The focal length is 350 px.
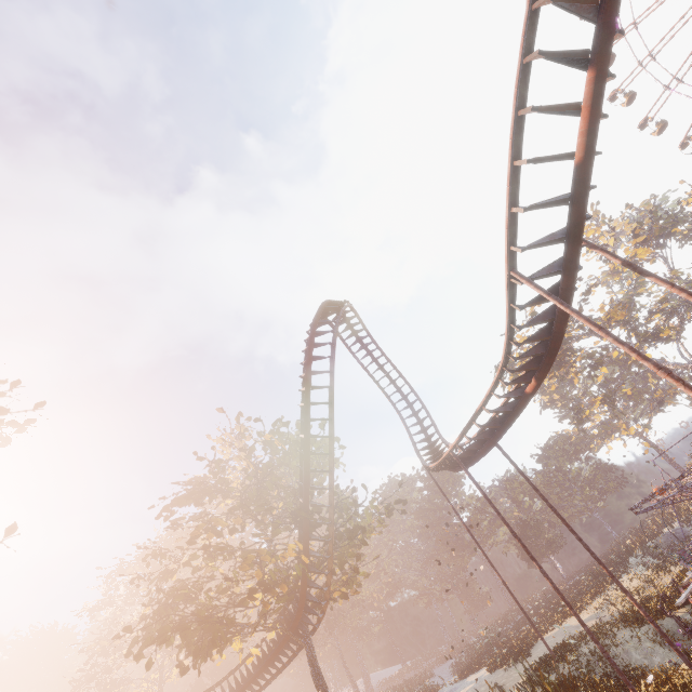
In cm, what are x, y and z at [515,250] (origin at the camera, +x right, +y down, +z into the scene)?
(421, -238, 861)

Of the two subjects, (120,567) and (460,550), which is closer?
(120,567)

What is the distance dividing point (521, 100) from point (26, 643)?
100708mm

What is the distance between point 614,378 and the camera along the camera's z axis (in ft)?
195

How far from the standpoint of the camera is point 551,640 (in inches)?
927

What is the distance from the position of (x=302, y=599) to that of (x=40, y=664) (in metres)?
88.7

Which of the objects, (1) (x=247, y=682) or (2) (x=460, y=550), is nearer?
(1) (x=247, y=682)

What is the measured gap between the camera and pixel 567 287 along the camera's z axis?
356 inches

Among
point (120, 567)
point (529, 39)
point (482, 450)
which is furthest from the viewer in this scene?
point (120, 567)

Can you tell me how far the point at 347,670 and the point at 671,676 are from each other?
56.3 m

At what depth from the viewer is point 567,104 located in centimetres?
713

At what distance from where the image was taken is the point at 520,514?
7294 cm

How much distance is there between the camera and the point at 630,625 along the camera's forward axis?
15789mm

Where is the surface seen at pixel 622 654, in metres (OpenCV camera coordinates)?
(11.88, 13.27, 14.88)

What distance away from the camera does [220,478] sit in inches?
855

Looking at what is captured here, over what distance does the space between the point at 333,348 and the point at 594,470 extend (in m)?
67.8

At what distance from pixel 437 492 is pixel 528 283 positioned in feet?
229

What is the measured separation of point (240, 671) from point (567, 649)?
21.2 meters

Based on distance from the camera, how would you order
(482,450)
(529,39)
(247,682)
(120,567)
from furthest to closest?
(120,567) > (247,682) > (482,450) > (529,39)

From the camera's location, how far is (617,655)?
1484cm

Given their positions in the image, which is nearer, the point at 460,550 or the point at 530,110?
the point at 530,110

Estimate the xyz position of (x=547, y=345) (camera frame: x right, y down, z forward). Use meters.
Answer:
(6.60, -0.02, 11.33)

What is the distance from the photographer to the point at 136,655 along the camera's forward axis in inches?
646
